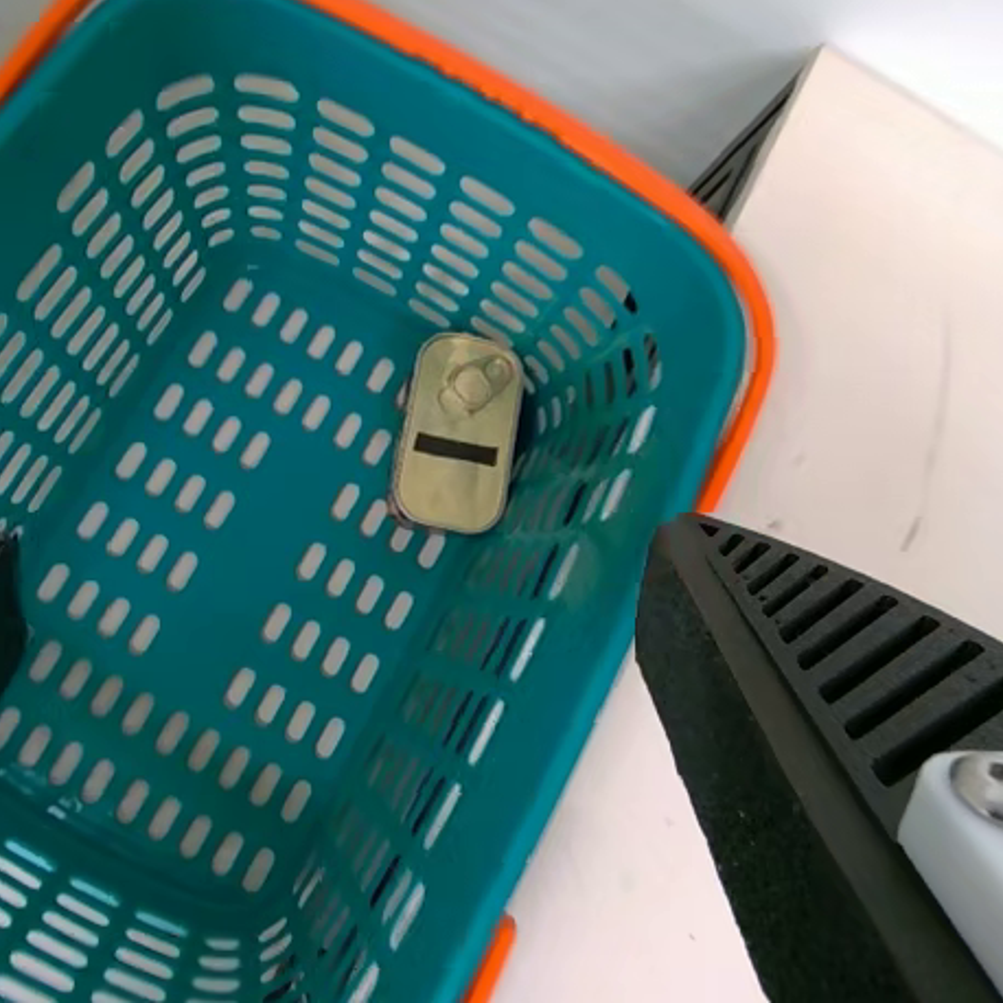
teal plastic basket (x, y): (688, 336)
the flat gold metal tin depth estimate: 433 mm
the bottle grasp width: No bottle in view
